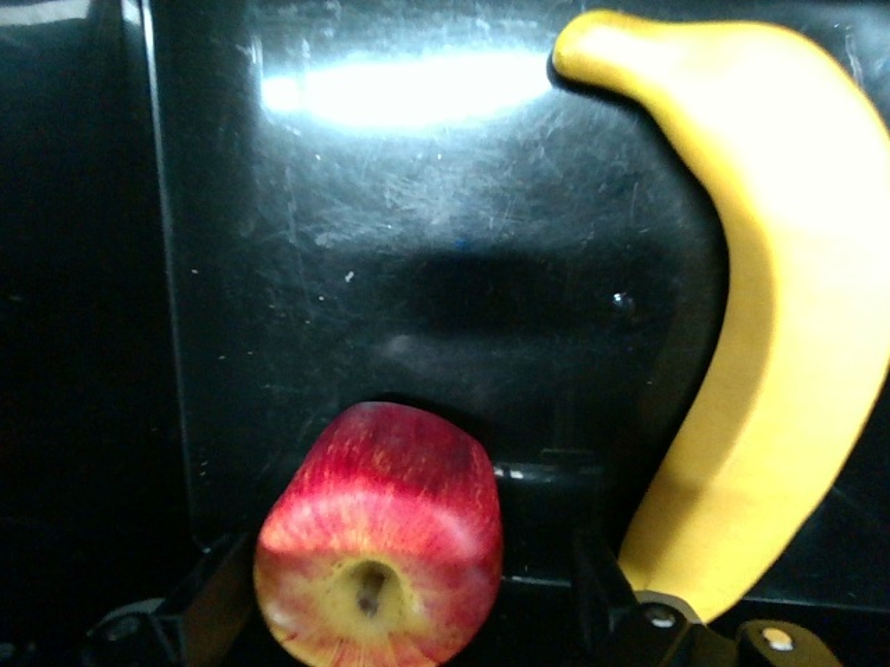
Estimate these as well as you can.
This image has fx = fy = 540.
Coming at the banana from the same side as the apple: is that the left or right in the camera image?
Left
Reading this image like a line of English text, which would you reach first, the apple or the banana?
The apple
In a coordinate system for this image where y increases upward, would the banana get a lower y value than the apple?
No
